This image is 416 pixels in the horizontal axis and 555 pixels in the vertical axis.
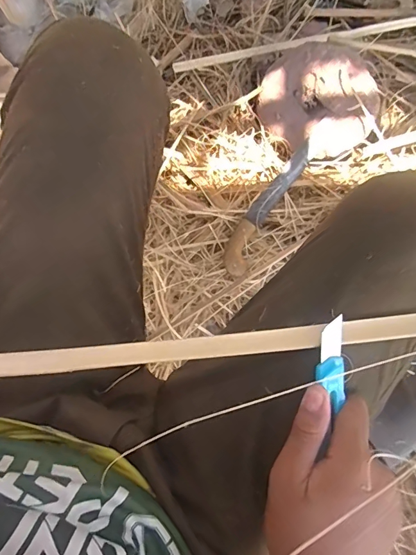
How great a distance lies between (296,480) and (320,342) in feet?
0.303

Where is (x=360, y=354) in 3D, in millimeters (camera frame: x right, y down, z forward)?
(113, 57, 302)

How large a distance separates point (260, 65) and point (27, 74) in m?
0.628

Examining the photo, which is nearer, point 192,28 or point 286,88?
point 286,88

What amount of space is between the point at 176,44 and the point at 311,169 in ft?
1.293

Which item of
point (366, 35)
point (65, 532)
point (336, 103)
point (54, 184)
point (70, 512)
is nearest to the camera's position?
point (65, 532)

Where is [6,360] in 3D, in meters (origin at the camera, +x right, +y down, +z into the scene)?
(-0.143, 0.059, 0.291)

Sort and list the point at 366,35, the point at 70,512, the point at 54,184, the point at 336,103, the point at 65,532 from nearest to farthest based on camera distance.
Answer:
the point at 65,532, the point at 70,512, the point at 54,184, the point at 336,103, the point at 366,35

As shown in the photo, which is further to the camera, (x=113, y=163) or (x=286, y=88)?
(x=286, y=88)

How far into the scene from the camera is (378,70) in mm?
800

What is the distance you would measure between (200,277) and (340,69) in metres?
0.438

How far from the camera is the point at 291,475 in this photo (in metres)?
0.271

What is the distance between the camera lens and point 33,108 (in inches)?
12.00

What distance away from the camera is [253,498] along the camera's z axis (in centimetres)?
30.6

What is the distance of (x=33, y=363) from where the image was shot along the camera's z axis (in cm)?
29.0

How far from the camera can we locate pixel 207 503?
1.033 ft

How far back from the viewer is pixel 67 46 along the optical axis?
0.300 meters

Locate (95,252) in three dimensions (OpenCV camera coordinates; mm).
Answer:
(-91, -20, 331)

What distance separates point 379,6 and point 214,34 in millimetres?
336

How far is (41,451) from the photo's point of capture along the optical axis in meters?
0.301

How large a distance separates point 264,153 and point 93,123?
493 mm

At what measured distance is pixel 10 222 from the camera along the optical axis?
1.036ft

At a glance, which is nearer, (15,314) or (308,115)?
(15,314)
